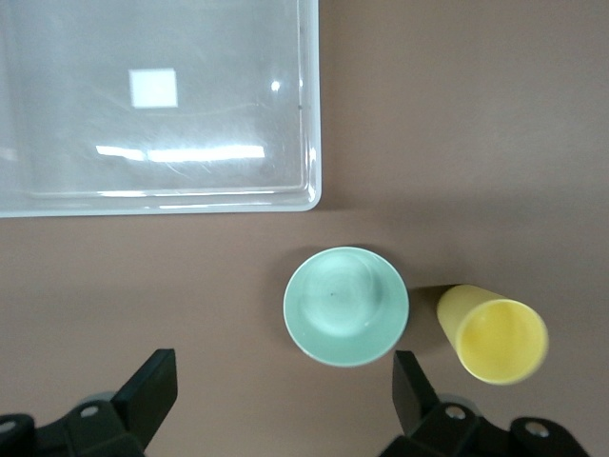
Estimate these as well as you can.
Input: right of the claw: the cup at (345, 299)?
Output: yes
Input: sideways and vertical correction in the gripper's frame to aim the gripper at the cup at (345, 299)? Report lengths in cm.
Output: To center the cup at (345, 299) on the tool axis, the gripper moves 5.1 centimetres to the right and 2.9 centimetres down.
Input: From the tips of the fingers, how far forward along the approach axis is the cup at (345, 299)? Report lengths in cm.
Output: The forward distance from the fingertips along the approach axis to the cup at (345, 299) is 22.8 centimetres.
